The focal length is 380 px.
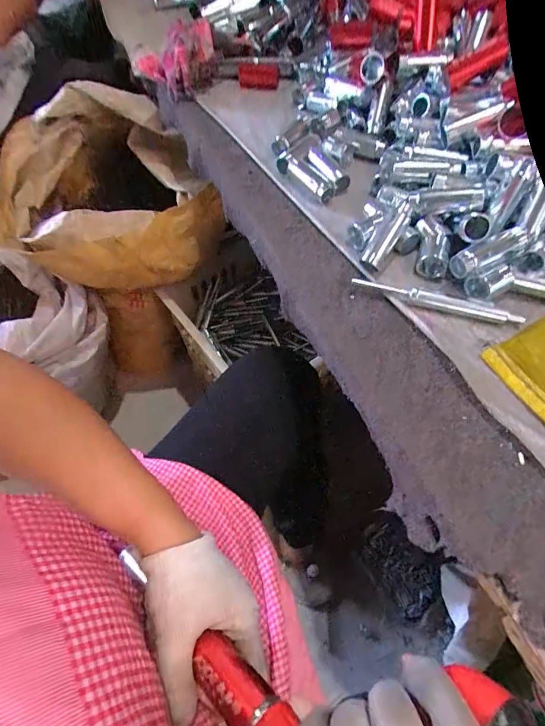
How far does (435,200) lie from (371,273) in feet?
0.325

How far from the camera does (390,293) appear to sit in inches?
15.00

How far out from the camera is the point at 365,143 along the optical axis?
0.508m

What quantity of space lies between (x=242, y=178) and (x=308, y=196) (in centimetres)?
10.1

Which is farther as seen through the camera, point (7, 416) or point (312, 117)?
point (312, 117)

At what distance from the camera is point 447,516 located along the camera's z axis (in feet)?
0.906

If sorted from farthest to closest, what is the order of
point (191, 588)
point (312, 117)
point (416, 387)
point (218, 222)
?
1. point (218, 222)
2. point (312, 117)
3. point (416, 387)
4. point (191, 588)

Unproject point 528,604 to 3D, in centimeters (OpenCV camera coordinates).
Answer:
(16.1, 15.2, 24.1)

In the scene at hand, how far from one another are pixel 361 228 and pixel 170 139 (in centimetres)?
52.7

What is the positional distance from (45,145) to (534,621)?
1034 millimetres

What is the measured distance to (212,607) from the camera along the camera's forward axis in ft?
0.834

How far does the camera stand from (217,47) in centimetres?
58.1

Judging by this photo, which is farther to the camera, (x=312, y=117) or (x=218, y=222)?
(x=218, y=222)

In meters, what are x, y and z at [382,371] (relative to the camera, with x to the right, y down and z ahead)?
(0.098, 0.007, 0.340)

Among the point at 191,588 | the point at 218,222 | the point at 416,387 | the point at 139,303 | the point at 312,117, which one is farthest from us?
the point at 139,303

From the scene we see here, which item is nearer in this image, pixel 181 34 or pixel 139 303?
pixel 181 34

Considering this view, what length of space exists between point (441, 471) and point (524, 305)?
0.651 feet

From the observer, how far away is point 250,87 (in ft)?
2.081

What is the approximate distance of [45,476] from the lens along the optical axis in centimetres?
27.3

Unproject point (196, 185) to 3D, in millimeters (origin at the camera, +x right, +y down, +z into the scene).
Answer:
(-148, -349, 752)

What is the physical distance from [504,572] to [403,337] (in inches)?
7.60

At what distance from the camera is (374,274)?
397 mm

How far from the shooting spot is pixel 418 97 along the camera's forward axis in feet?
1.536
